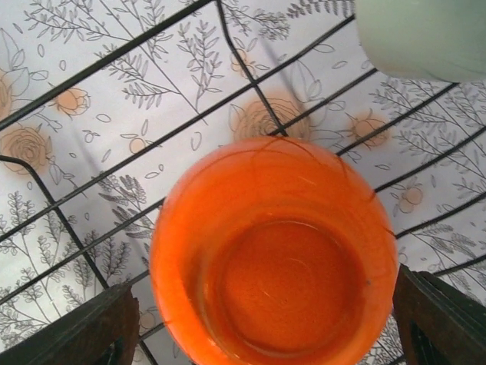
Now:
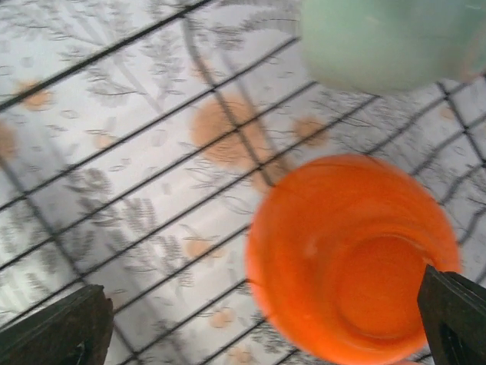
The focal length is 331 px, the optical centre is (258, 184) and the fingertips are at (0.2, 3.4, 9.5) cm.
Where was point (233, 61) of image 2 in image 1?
[278, 52]
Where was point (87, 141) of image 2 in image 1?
[121, 146]
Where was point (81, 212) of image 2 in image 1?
[116, 222]
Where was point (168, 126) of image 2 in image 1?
[206, 128]
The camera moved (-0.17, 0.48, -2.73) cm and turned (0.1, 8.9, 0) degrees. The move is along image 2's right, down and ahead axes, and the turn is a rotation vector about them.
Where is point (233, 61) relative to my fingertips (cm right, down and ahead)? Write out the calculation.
Match in image 1: (278, 52)
Lens distortion: small
With the camera's turn undone = (278, 52) rotated by (-0.1, -8.9, 0) degrees = (226, 52)
Disparity in y = 52 − 61 = -9 px, too small to triangulate
Depth by eye ≈ 21.8 cm
Right of the camera = (x − centre x) × depth ÷ focal length = (233 − 258) × 21.8 ÷ 331 = -1.6 cm
Down from the camera = (y − centre y) × depth ÷ focal length = (61 − 184) × 21.8 ÷ 331 = -8.1 cm
Offset = (right, down, depth) − fingertips = (-1.6, -8.1, 21.8) − (0.2, 3.4, 9.5) = (-1.8, -11.5, 12.3) cm
Would closing now pinch that exact spot? no
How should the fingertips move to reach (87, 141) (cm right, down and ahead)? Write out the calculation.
Match in image 1: (121, 146)
Lens distortion: small
With the camera's turn undone = (121, 146) rotated by (-0.1, -8.9, 0) degrees = (56, 143)
Disparity in x = 56 − 87 = -31 px
Pixels from centre = 56 − 258 = -202 px
Depth = (focal length × move right − pixels from centre × move ahead) ÷ disparity = (331 × (-0.17) − (-202) × (-2.73)) ÷ (-31) = (-56.27 − 551.46) ÷ (-31) = -607.73 ÷ (-31) = 19.6 cm
Right of the camera = (x − centre x) × depth ÷ focal length = (87 − 258) × 19.6 ÷ 331 = -10.1 cm
Down from the camera = (y − centre y) × depth ÷ focal length = (141 − 184) × 19.6 ÷ 331 = -2.5 cm
Offset = (right, down, depth) − fingertips = (-10.1, -2.5, 19.6) − (0.2, 3.4, 9.5) = (-10.3, -5.9, 10.1) cm
Would closing now pinch that exact spot? no
